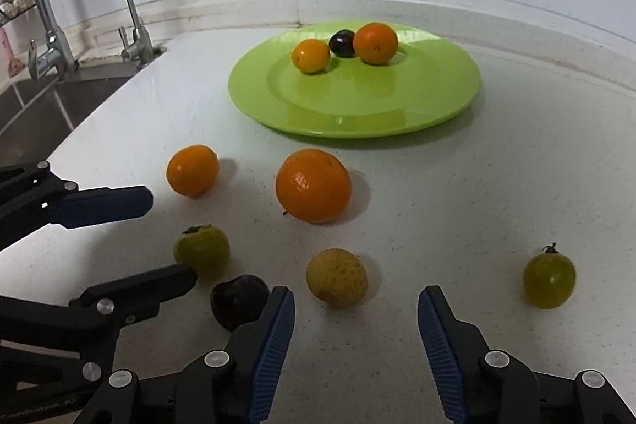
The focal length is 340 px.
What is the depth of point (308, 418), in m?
0.120
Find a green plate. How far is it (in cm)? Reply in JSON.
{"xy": [432, 79], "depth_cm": 27.7}
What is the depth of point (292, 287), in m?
0.161
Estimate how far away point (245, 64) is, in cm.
28.6
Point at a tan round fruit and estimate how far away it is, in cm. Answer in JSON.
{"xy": [334, 275], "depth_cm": 14.3}
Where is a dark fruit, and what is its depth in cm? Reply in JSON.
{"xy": [239, 300], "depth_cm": 13.2}
